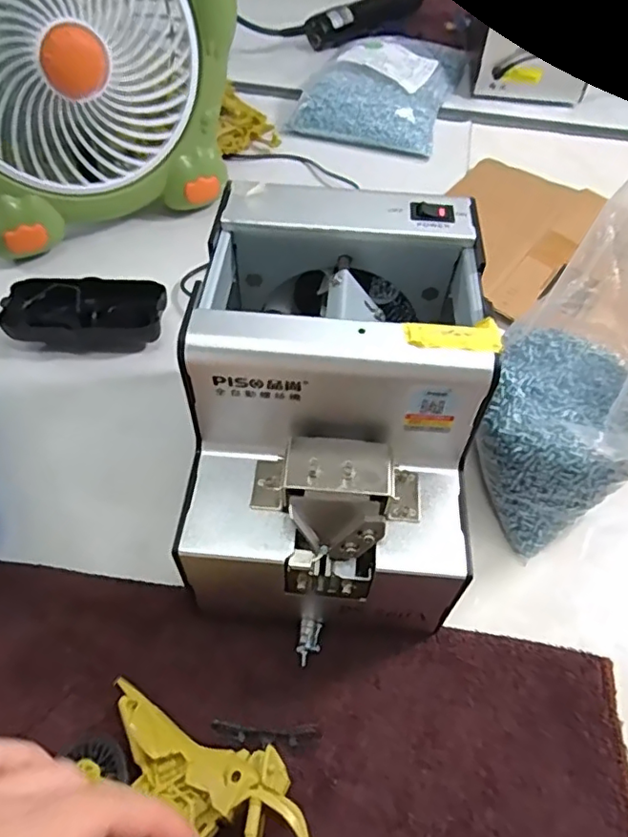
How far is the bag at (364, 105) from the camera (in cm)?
64.3
